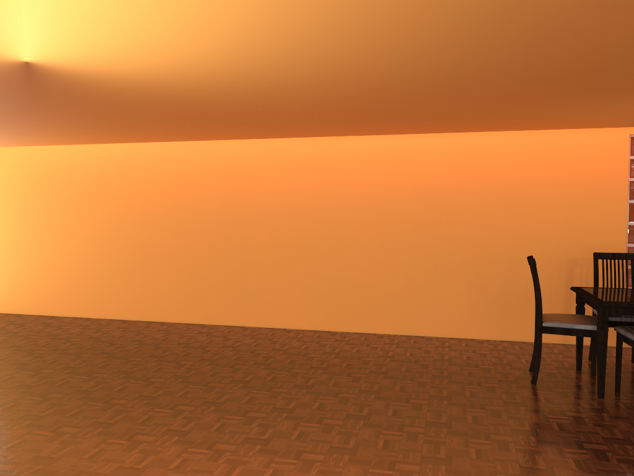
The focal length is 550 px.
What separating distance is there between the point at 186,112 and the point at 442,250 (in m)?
2.49

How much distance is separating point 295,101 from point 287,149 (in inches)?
77.5

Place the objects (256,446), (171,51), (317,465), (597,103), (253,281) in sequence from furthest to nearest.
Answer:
(253,281), (597,103), (256,446), (317,465), (171,51)

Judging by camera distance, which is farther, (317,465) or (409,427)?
(409,427)

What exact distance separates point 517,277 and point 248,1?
3.71m

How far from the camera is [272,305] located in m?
5.17

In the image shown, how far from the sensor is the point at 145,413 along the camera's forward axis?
9.80 feet

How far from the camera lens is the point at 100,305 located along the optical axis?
561 centimetres

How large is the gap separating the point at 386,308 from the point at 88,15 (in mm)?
3696

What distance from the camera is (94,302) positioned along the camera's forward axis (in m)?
5.63

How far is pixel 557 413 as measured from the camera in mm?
2997

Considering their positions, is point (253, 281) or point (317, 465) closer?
point (317, 465)

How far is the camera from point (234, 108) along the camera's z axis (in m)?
3.30

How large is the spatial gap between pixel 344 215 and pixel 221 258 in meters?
1.27

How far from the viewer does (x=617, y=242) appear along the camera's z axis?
14.6ft

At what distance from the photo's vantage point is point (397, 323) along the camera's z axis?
490 centimetres

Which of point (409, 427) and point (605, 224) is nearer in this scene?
point (409, 427)

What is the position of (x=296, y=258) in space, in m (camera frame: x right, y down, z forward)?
(-0.19, 0.19, 5.09)

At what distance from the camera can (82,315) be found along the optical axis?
5674mm

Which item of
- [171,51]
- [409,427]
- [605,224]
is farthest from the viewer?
[605,224]

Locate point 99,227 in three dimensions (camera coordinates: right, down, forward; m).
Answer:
(-2.21, -0.10, 5.58)

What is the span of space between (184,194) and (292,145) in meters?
1.18

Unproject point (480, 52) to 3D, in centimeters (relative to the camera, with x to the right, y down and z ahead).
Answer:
(64, -72, 215)
